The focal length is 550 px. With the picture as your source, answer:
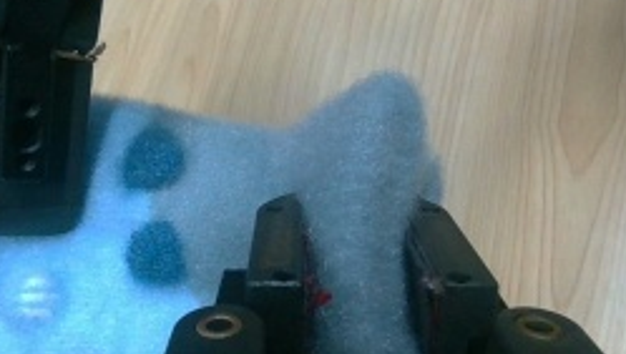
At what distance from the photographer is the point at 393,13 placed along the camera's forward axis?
0.303m

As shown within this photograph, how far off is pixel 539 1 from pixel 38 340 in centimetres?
26.2

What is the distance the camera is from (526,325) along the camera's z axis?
2.82 inches

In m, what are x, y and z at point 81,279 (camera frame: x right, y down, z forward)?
(-0.053, 0.023, 0.121)

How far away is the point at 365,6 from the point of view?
0.312 meters

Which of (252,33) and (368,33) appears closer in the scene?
(368,33)

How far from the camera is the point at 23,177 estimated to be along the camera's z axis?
4.12 inches

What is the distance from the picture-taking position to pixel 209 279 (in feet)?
0.332

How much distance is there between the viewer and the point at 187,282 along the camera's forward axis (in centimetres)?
10.3

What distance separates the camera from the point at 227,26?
34.5 centimetres

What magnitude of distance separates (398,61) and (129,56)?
0.609ft

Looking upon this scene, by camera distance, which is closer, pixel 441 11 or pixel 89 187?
pixel 89 187

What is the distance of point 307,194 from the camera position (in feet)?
0.315

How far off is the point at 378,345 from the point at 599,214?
0.580ft

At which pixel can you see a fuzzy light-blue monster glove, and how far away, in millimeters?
(267, 161), 107 millimeters

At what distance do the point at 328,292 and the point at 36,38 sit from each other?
0.065 m

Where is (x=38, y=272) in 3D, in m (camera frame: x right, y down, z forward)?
(-0.060, 0.021, 0.117)

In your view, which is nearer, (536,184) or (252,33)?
(536,184)
